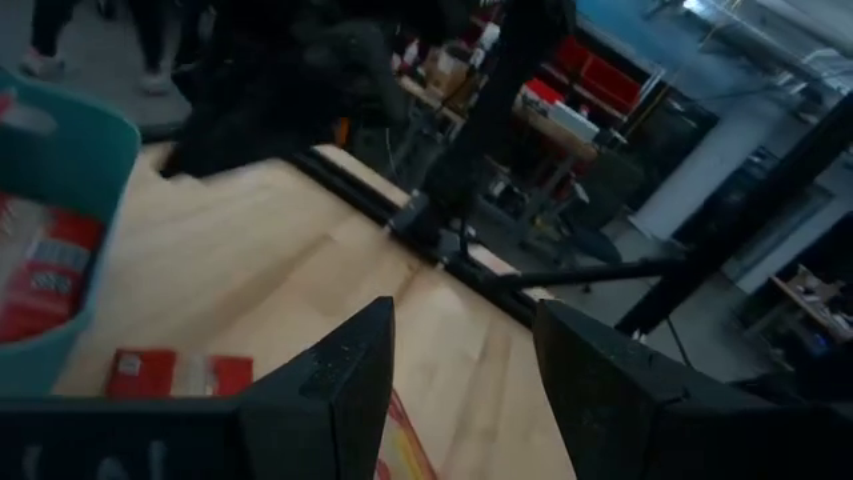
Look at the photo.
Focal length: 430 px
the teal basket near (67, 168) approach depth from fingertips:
11.0 in.
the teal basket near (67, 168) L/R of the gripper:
Left.
